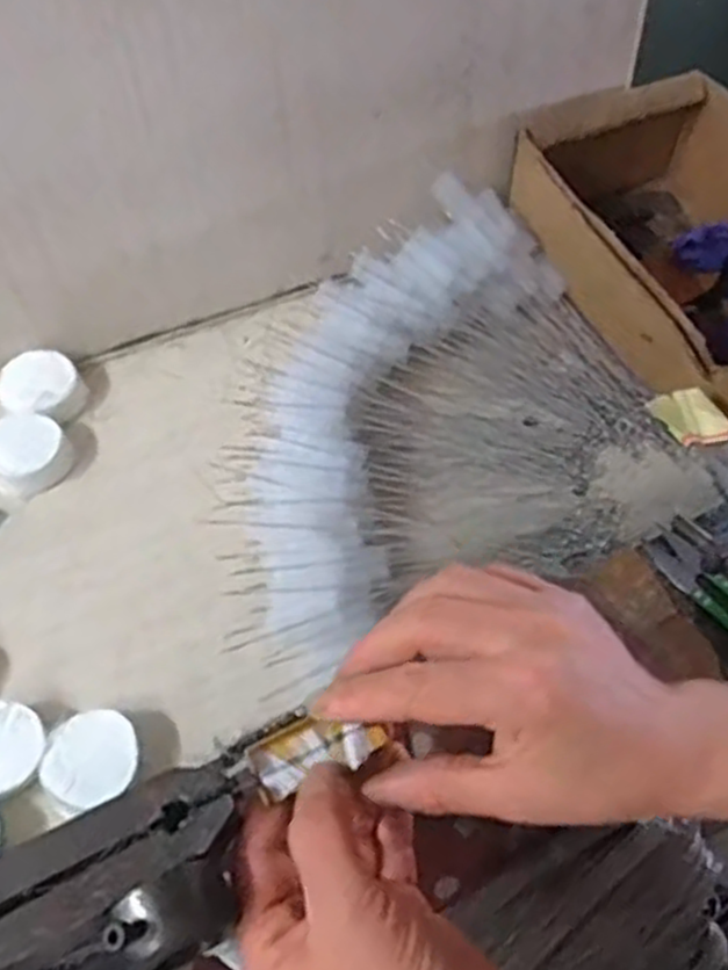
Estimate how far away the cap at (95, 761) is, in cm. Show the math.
Endpoints: (89, 710), (89, 810)
Physical size: about 5.1 cm
Size in pixels = 810 - 710 = 100 px
Focal length: about 890 px
Distance from the camera = focal length * physical size / size in pixels = 890 * 5.1 / 100 = 45.4 cm
